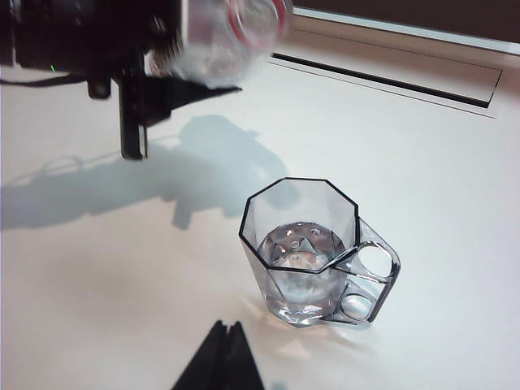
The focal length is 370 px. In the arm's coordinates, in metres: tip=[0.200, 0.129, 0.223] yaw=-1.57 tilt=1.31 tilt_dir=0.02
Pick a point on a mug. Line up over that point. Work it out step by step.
Mug: at (301, 243)
Spot straight below the gripper: below the image
Offset right in the image ≈ 0.027 m
Offset up in the image ≈ 0.149 m
Image right, in the arm's axes = (cos(yaw), sin(yaw)) = (cos(-1.57), sin(-1.57)) = (0.001, -1.000)
Image up, in the arm's axes = (-sin(yaw), cos(yaw)) = (1.000, 0.001)
Move = offset right × image right + offset up × image up = 0.027 × (0.001, -1.000) + 0.149 × (1.000, 0.001) = (0.149, -0.027) m
Goal = tip + move = (0.200, 0.129) + (0.149, -0.027) = (0.349, 0.102) m
Distance to move = √(0.149² + (-0.027)²) = 0.151 m
Lined up already (within 0.02 m)? 0.151 ≥ 0.02, so no
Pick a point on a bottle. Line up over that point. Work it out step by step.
Bottle: at (231, 33)
Spot straight below the gripper: below the image
Offset right in the image ≈ -0.011 m
Offset up in the image ≈ 0.155 m
Image right, in the arm's axes = (cos(yaw), sin(yaw)) = (cos(-1.57), sin(-1.57)) = (0.001, -1.000)
Image up, in the arm's axes = (-sin(yaw), cos(yaw)) = (1.000, 0.001)
Move = offset right × image right + offset up × image up = -0.011 × (0.001, -1.000) + 0.155 × (1.000, 0.001) = (0.155, 0.011) m
Goal = tip + move = (0.200, 0.129) + (0.155, 0.011) = (0.355, 0.140) m
Distance to move = √(0.155² + 0.011²) = 0.155 m
Lined up already (within 0.02 m)? 0.155 ≥ 0.02, so no
